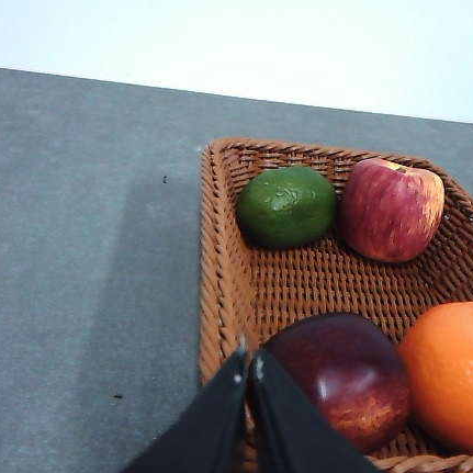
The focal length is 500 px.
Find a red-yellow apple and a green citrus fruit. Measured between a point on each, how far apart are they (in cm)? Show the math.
Red-yellow apple: pixel (392, 209), depth ≈ 33.3 cm
Green citrus fruit: pixel (286, 206), depth ≈ 33.5 cm
Offset across the image ≈ 7.0 cm
Depth offset = 33.5 − 33.3 = 0.2 cm
Distance = √(offset across the image² + depth offset²) = √(7.0² + 0.2²) = 7.0 cm
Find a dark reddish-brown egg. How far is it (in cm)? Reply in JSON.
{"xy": [350, 378], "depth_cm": 19.5}
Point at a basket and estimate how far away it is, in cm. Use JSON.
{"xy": [328, 284], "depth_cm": 34.1}
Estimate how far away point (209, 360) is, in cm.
19.7
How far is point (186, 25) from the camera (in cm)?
65.5
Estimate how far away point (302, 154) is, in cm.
40.5
